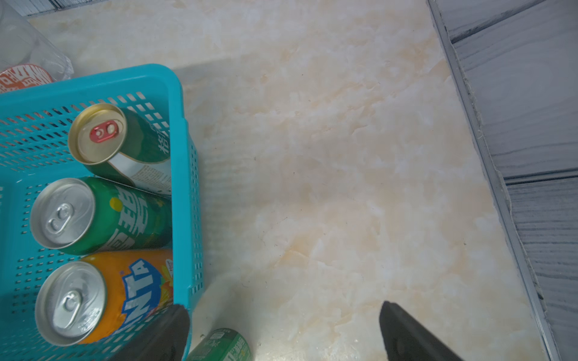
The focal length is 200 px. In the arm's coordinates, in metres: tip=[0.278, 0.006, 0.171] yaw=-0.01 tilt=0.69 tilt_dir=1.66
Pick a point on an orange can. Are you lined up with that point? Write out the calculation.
Orange can: pixel (103, 300)
Where the gripper would land if lowered vertically: (296, 265)
Gap right in the picture ≈ -0.139 m
Gap up in the picture ≈ -0.013 m
Picture right, in the arm's axes = (cos(yaw), sin(yaw)) = (cos(-0.01), sin(-0.01)) = (1.000, -0.010)
Picture up, in the arm's axes = (-sin(yaw), cos(yaw)) = (0.010, 1.000)
Move = gap right * picture right + gap up * picture up = -0.139 * (1.000, -0.010) + (-0.013) * (0.010, 1.000) = (-0.139, -0.012) m
Target = tip + move = (0.278, 0.006) + (-0.139, -0.012) = (0.139, -0.006) m
Length of the move = sqrt((-0.139)^2 + (-0.012)^2) = 0.140 m
Lined up (within 0.02 m)? 0.140 >= 0.02, so no
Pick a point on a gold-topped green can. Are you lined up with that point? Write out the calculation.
Gold-topped green can: pixel (121, 140)
Where the gripper would land if lowered vertically: (296, 265)
Gap right in the picture ≈ -0.144 m
Gap up in the picture ≈ 0.104 m
Picture right, in the arm's axes = (cos(yaw), sin(yaw)) = (cos(-0.01), sin(-0.01)) = (1.000, -0.010)
Picture up, in the arm's axes = (-sin(yaw), cos(yaw)) = (0.010, 1.000)
Move = gap right * picture right + gap up * picture up = -0.144 * (1.000, -0.010) + 0.104 * (0.010, 1.000) = (-0.143, 0.105) m
Target = tip + move = (0.278, 0.006) + (-0.143, 0.105) = (0.135, 0.111) m
Length of the move = sqrt((-0.143)^2 + 0.105^2) = 0.177 m
Lined up (within 0.02 m)? 0.177 >= 0.02, so no
